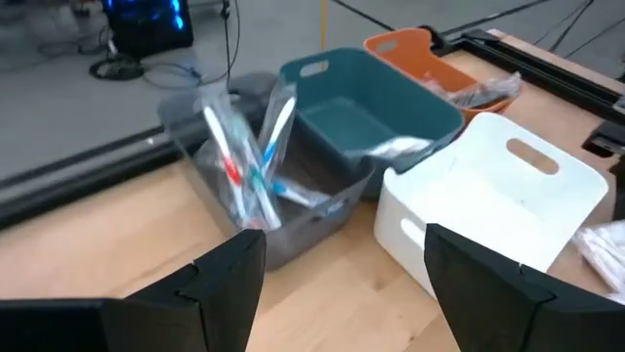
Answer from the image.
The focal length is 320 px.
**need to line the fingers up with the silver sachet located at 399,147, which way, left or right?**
Right.

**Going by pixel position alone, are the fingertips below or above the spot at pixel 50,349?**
Above.

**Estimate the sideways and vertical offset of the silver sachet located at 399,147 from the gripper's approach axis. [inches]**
Right 3.1 inches, then down 1.0 inches.

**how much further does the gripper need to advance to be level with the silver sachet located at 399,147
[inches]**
9.0 inches.

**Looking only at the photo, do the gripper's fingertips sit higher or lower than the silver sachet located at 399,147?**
Lower.

